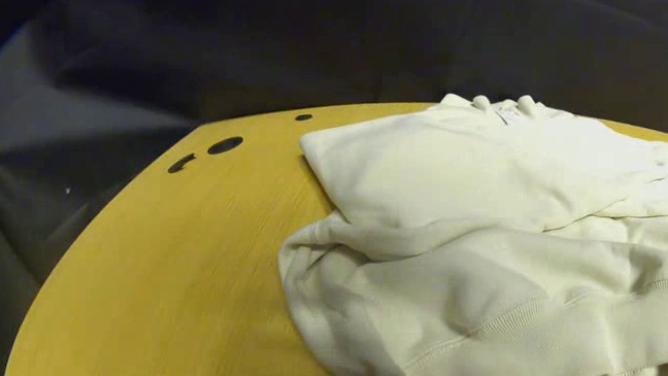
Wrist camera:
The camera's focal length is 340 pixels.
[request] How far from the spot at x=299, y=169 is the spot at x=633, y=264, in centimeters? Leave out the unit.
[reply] 30.9
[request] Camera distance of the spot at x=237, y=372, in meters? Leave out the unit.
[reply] 0.150
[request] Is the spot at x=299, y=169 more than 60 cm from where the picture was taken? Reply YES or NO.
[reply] NO
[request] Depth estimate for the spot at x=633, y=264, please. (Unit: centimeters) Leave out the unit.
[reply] 12.3
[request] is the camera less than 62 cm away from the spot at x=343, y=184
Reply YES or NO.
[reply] YES
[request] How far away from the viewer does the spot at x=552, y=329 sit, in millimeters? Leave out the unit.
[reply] 110
